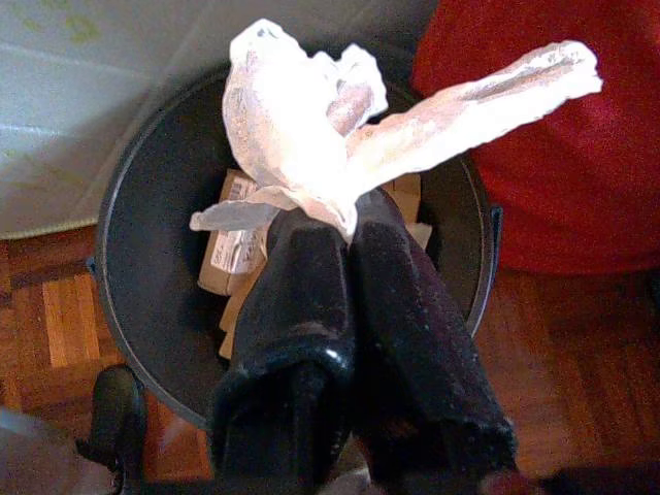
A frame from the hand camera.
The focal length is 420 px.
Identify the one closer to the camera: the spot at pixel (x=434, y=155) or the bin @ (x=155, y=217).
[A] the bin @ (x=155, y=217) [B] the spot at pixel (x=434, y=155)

B

